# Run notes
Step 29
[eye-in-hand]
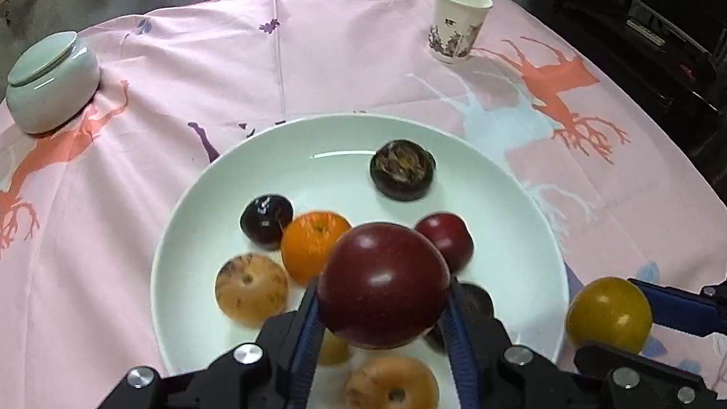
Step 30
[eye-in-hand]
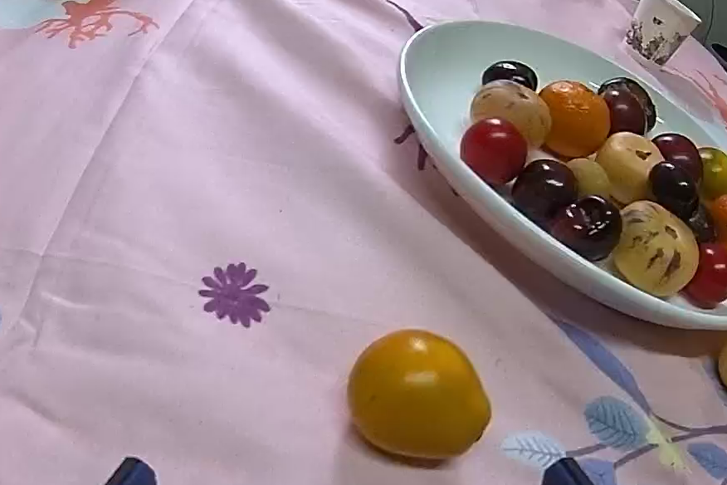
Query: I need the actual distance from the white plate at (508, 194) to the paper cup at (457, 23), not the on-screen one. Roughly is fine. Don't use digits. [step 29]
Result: twenty-three centimetres
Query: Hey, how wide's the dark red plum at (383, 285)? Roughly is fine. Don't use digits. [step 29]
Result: four centimetres
